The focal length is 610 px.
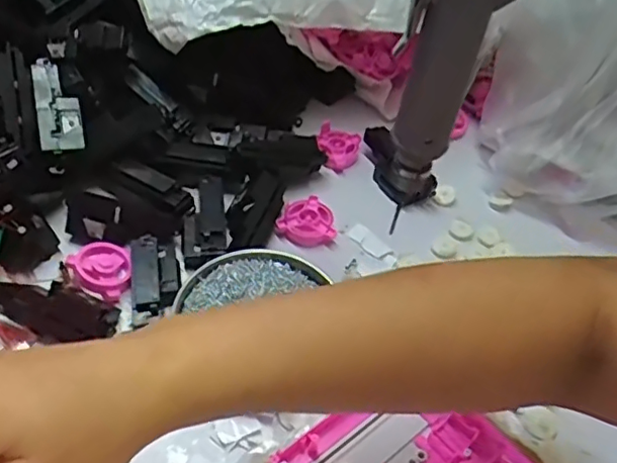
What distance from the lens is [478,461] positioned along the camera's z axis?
402 millimetres

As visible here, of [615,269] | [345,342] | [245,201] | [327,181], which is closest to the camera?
[345,342]

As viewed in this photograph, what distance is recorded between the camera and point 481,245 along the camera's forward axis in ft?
1.933

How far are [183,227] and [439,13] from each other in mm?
325

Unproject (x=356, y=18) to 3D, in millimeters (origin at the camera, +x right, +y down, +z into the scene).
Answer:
(46, -206, 586)

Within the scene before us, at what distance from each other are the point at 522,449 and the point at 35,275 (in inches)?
16.29

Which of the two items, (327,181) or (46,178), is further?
(327,181)

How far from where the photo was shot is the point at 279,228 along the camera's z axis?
57.6 centimetres

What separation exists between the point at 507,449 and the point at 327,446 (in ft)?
0.394

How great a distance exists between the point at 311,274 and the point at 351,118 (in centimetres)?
26.8

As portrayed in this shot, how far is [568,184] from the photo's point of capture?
1.936 ft

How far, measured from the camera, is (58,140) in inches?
21.07

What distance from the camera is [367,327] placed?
0.891 feet

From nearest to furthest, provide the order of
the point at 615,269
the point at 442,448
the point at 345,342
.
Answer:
the point at 345,342, the point at 615,269, the point at 442,448

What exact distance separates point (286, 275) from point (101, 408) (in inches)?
12.07

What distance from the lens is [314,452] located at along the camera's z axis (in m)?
0.402

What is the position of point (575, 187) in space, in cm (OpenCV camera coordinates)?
(25.8, -4.3, 58.7)

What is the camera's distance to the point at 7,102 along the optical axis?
0.542m

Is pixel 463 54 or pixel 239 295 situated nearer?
pixel 463 54

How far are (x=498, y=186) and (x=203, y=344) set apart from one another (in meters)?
0.466

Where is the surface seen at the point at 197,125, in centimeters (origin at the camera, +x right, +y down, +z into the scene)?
(-11.4, -10.8, 62.2)

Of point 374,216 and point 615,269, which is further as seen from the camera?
point 374,216

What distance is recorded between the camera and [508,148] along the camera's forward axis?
0.620 meters
